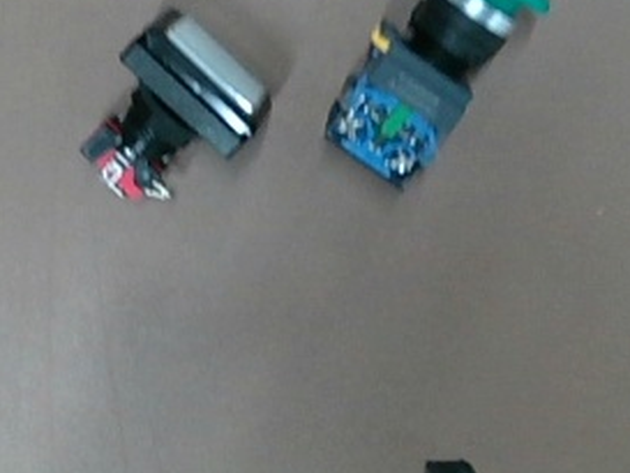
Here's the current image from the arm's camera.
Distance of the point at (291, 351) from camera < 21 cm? no
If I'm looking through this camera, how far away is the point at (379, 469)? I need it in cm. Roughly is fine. The point at (379, 469) sits about 37 cm away.
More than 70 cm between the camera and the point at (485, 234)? no
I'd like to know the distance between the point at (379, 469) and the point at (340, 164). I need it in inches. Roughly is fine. That's roughly 5 in.
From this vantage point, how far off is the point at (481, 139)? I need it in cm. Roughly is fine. Estimated at 32 cm.
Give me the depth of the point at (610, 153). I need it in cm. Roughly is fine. The depth is 32 cm.
